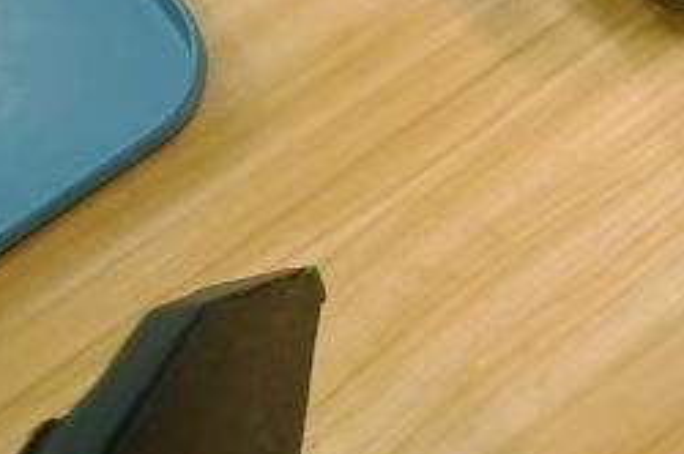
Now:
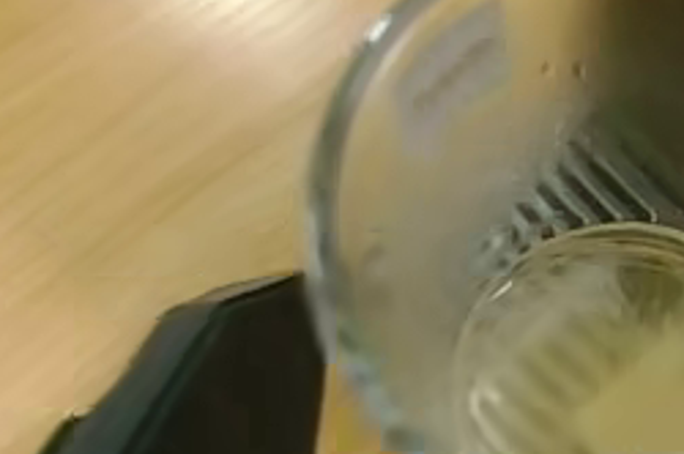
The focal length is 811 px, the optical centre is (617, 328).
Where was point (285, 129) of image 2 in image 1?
out of view
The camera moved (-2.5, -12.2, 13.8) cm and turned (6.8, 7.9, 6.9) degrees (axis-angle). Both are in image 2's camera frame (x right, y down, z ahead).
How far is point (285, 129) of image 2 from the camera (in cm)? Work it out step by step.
Same point in image 1: out of view, so can't triangulate
Estimated depth ≈ 19.3 cm
